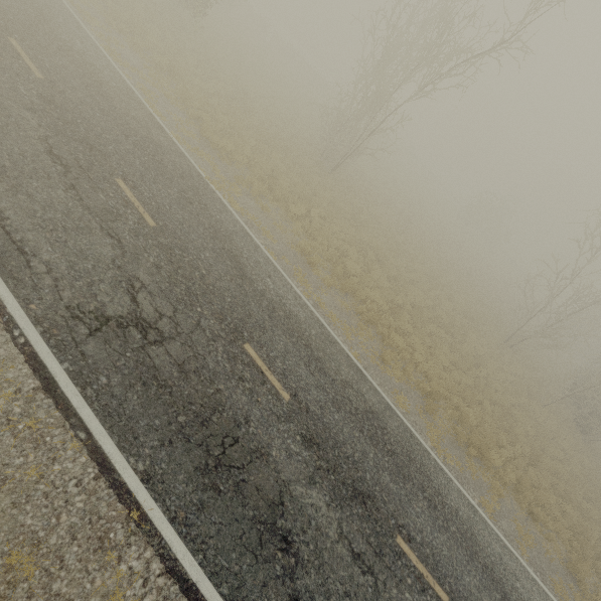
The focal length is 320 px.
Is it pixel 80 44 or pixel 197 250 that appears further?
pixel 80 44

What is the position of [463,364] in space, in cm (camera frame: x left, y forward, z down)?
(-822, 1603, 325)

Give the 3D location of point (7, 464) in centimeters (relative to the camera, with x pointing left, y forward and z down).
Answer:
(417, 462, 234)

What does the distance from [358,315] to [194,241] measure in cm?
710

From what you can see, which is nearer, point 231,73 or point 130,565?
point 130,565

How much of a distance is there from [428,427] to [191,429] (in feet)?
28.3

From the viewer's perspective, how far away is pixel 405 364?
43.2 feet

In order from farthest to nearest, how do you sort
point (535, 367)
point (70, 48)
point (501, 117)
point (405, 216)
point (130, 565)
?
point (501, 117), point (405, 216), point (535, 367), point (70, 48), point (130, 565)

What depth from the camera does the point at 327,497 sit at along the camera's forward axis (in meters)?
7.03

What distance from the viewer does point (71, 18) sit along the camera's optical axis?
43.2 ft

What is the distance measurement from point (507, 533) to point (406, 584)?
6163 millimetres

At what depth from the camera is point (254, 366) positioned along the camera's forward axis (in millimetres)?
7982

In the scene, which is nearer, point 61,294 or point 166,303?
point 61,294

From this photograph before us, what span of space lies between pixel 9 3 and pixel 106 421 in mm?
14553

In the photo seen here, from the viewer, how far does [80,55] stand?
464 inches

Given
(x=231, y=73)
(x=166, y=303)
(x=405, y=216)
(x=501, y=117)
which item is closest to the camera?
(x=166, y=303)

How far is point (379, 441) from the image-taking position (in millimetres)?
9116

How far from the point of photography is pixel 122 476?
204 inches

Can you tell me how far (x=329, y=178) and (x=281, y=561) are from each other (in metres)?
19.8

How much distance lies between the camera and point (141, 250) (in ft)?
26.5

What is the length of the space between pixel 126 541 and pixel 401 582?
5779 millimetres
